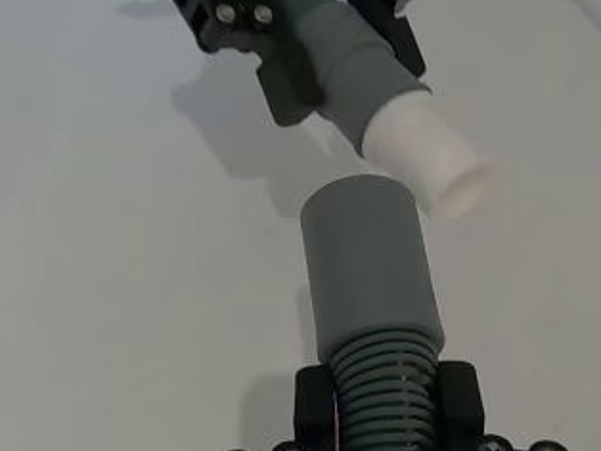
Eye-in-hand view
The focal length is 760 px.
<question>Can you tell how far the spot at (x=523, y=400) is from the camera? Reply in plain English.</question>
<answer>Looking through the camera, the spot at (x=523, y=400) is about 31.8 centimeters away.</answer>
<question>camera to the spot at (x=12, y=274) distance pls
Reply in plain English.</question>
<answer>The camera's distance to the spot at (x=12, y=274) comes out to 30.6 centimeters.</answer>
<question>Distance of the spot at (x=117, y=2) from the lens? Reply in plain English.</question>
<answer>From where the picture was taken, the spot at (x=117, y=2) is about 41.1 centimeters away.</answer>
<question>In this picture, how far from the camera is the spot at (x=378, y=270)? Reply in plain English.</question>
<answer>Along the camera's viewing axis, the spot at (x=378, y=270) is 17.3 centimeters out.</answer>
